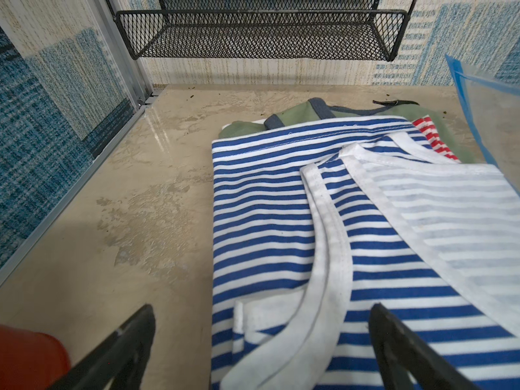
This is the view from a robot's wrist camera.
Hand cam up/down from the gripper axis for the red-striped garment seen at 431,135 ... Up.
the red-striped garment seen at 431,135 depth along approach from fingertips ... 0.14 m.
the red-striped garment seen at 431,135 lateral side relative to the gripper ... Right.
